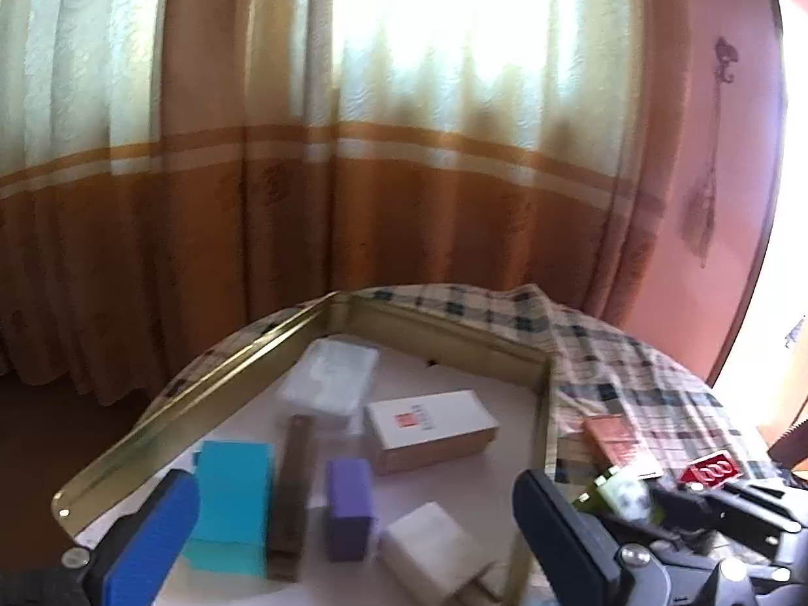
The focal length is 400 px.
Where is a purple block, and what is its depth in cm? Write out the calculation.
Position in the image: (349, 478)
Endpoints: (327, 510), (373, 510)
Size in the image = 373 - 327 = 46 px
True size ≈ 2.0 cm
Distance = focal length · true size / size in the image = 400 · 2.0 / 46 = 17.4 cm
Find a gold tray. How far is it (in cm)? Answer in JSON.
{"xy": [251, 369], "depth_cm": 26.8}
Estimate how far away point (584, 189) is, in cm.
58.8
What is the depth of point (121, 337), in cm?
95.3
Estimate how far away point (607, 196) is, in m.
0.561
